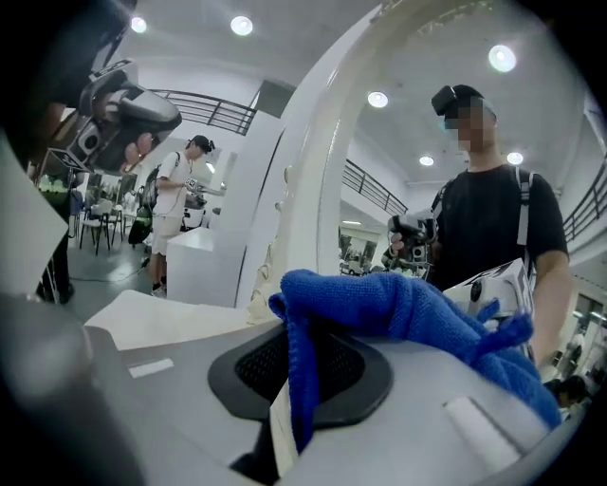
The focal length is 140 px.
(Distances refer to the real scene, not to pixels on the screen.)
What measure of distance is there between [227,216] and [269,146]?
2.048 feet

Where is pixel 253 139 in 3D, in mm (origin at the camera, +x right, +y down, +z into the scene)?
(-367, -804, 901)

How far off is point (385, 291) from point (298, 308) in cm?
5.4

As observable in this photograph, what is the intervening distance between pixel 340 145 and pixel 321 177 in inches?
2.64

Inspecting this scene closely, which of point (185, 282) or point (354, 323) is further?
point (185, 282)

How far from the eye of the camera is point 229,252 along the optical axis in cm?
102.6

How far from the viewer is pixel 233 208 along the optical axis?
97.9cm

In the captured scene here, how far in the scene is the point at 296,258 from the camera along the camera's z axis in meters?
0.154

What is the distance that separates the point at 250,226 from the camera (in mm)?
1053

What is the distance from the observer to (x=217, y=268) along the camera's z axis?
1010 millimetres

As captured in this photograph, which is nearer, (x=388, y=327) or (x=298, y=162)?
(x=388, y=327)

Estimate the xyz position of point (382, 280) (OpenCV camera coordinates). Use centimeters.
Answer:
(4.7, 2.0, 7.7)

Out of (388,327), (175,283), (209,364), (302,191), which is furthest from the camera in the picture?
(175,283)

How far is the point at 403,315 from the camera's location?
0.068 m

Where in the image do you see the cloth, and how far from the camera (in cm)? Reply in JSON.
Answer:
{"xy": [409, 308], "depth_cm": 6.8}

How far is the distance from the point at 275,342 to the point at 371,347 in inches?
2.14

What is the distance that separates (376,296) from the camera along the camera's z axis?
73 millimetres

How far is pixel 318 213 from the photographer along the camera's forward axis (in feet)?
0.546
